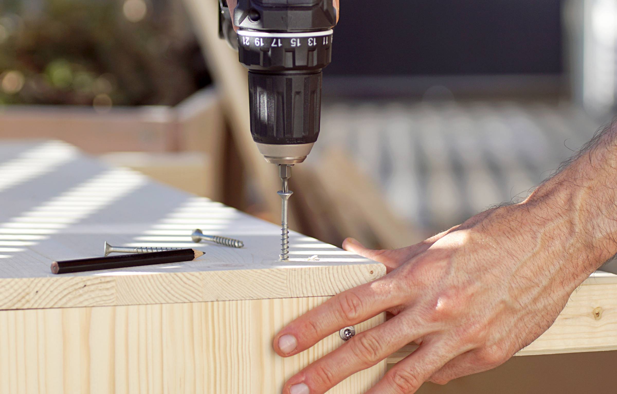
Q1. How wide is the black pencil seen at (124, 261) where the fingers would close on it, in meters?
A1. 0.008

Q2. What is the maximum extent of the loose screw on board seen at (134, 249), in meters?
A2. 0.050

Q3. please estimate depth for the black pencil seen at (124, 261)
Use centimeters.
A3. 61.8

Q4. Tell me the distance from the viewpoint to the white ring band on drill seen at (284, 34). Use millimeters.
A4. 588

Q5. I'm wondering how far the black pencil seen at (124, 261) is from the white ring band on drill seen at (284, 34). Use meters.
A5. 0.170

